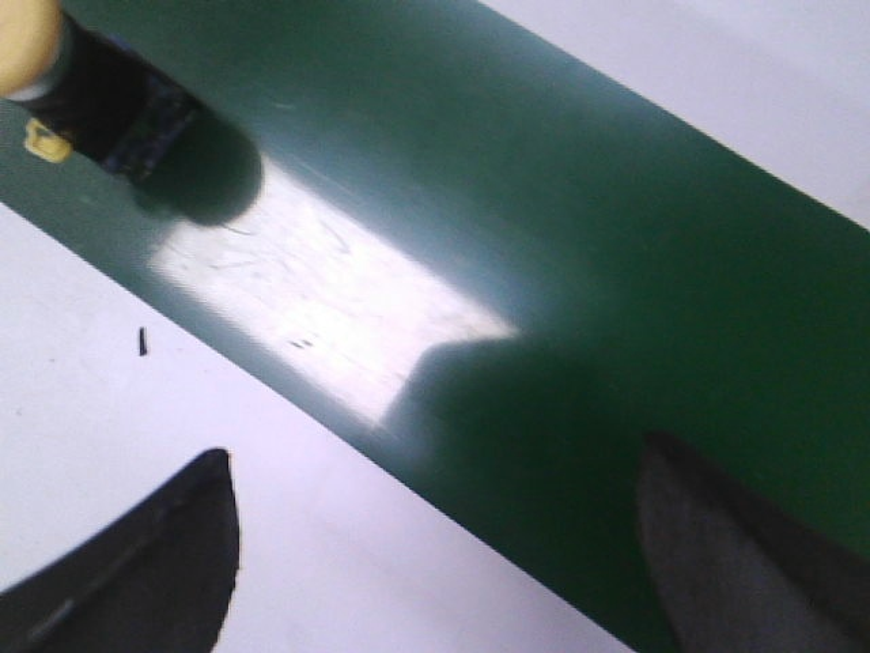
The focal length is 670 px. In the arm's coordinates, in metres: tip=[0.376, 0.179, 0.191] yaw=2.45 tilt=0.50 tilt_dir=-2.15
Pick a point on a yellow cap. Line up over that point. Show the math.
Yellow cap: pixel (31, 23)
Spot straight below the gripper: (466, 453)
Gap right in the picture ≈ -0.099 m
Gap up in the picture ≈ 0.108 m
Picture right, in the arm's axes = (cos(yaw), sin(yaw)) = (cos(2.45), sin(2.45)) = (-0.770, 0.638)
Picture up, in the arm's axes = (-sin(yaw), cos(yaw)) = (-0.638, -0.770)
Move = gap right · picture right + gap up · picture up = -0.099 · (-0.770, 0.638) + 0.108 · (-0.638, -0.770) = (0.007, -0.146) m
Goal = tip + move = (0.376, 0.179) + (0.007, -0.146) = (0.383, 0.033) m
Distance to move = √(0.007² + (-0.146)²) = 0.146 m
Lined up before moving (within 0.02 m)? 0.146 ≥ 0.02, so no
